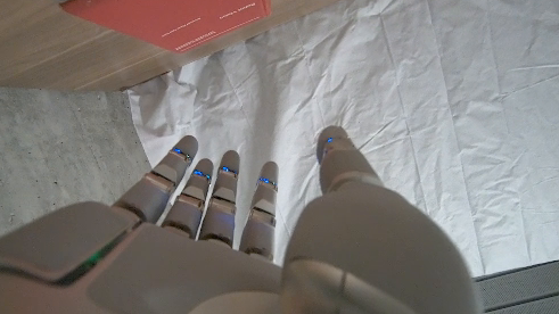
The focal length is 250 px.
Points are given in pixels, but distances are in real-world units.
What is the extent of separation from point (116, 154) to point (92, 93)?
14.1 cm

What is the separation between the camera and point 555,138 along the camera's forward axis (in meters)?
0.746

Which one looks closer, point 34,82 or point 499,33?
point 34,82

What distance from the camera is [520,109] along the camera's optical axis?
0.731m

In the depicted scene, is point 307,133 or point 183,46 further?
point 307,133

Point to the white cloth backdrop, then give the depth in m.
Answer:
[409, 105], 0.718 m

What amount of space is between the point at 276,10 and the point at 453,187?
0.653m

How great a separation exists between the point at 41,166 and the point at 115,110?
0.297m

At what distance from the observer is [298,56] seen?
0.672m

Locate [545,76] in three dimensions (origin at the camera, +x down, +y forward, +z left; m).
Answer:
(-0.179, 0.718, -0.655)

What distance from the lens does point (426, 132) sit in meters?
0.734

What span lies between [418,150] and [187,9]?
26.77 inches

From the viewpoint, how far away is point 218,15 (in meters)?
0.326

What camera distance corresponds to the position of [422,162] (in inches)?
29.48

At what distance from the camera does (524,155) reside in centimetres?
75.3

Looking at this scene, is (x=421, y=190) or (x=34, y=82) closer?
(x=34, y=82)

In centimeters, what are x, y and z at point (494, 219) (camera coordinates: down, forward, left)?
(17.1, 78.8, -61.8)

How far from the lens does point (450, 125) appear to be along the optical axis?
2.407ft
